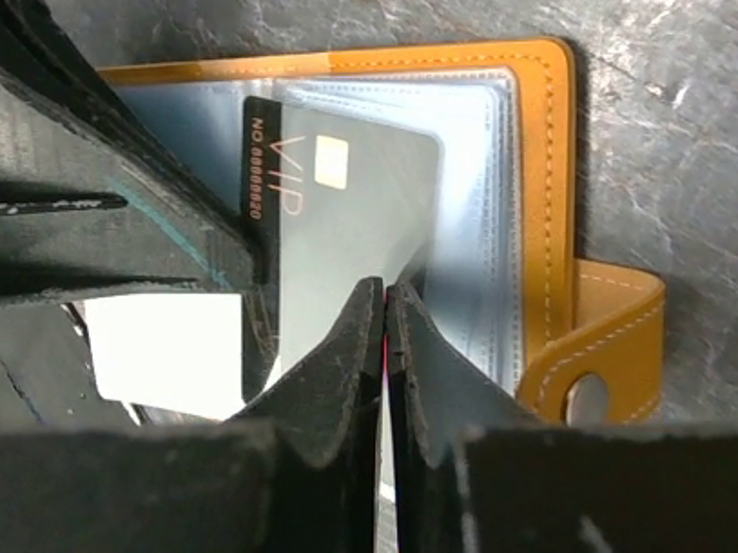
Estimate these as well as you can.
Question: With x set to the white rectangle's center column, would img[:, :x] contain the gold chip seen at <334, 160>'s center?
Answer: No

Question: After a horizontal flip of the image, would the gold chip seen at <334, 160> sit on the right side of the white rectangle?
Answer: No

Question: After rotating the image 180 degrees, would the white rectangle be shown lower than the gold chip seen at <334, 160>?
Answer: No

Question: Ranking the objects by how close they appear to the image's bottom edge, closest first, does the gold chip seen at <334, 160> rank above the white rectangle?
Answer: No

